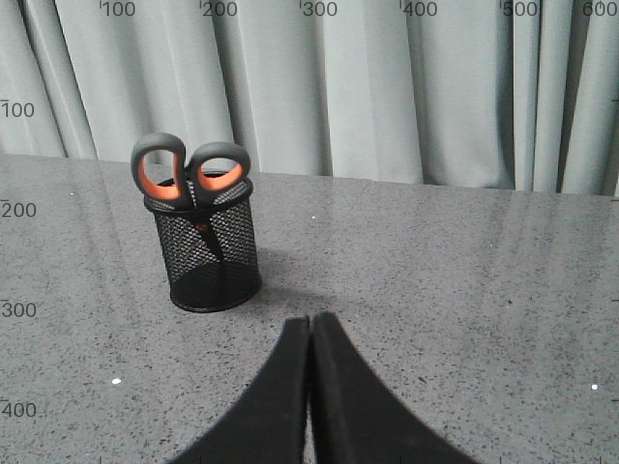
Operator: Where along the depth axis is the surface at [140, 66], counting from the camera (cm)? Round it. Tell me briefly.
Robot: It's 77 centimetres away.
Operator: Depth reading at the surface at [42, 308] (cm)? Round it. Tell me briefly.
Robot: 42 centimetres or so.
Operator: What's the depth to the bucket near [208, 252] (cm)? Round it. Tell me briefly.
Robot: Close to 37 centimetres.
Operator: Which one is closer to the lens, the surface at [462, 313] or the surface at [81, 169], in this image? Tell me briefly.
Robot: That would be the surface at [462, 313].
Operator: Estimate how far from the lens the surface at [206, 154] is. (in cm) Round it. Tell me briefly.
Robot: Roughly 37 centimetres.
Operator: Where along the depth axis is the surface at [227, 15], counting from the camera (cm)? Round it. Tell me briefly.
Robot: I'd estimate 68 centimetres.
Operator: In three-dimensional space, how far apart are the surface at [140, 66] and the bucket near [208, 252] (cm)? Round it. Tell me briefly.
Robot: I get 52 centimetres.
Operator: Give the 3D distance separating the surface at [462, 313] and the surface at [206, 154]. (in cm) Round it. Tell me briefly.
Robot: The distance is about 24 centimetres.
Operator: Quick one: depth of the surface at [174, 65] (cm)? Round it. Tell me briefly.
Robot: Approximately 69 centimetres.
